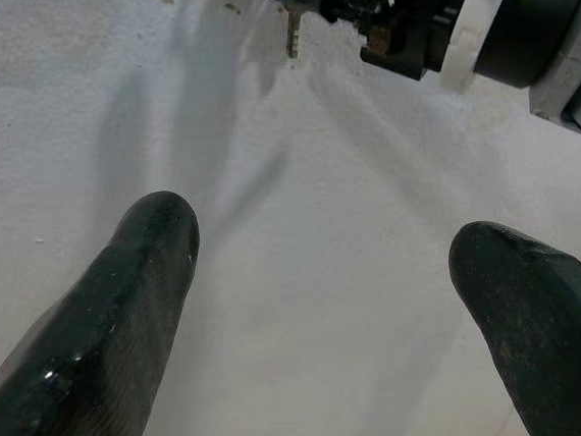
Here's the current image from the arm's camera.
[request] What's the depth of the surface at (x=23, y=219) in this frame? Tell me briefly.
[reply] Close to 27 cm.
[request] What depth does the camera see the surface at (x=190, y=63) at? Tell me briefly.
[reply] Its depth is about 23 cm.
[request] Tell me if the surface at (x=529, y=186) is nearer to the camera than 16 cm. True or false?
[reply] false
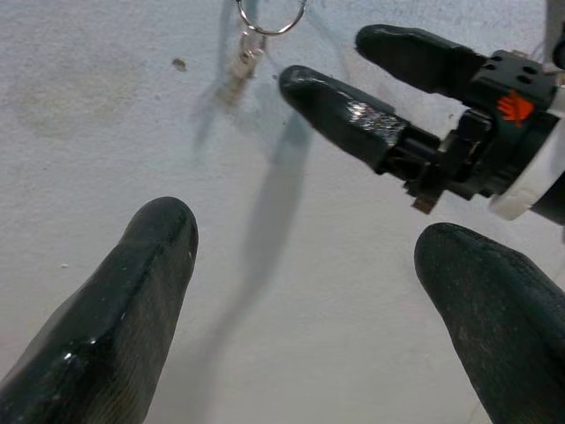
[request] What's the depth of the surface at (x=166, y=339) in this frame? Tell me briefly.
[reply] Close to 8 cm.
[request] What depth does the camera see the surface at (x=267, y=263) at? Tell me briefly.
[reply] Its depth is about 32 cm.
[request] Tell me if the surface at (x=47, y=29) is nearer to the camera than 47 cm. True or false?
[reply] true
